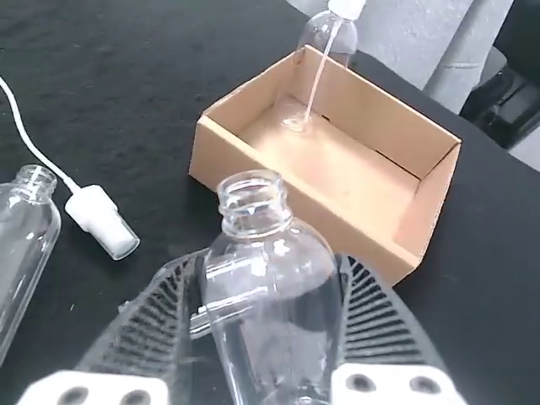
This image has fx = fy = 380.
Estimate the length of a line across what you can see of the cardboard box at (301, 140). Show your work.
Real span: about 15.1 cm
Endpoints: (222, 99), (439, 212)
Span in pixels = sqrt((439 - 222)^2 + (212 - 99)^2) = 245 px
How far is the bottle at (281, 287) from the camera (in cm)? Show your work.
Real span: about 4.1 cm
Endpoints: (202, 287), (340, 287)
Span in pixels = 340 - 202 = 138 px
Distance = focal length * real span / span in pixels = 380 * 4.1 / 138 = 11.3 cm
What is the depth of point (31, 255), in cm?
18.6
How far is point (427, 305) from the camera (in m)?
0.254
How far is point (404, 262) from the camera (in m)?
0.201
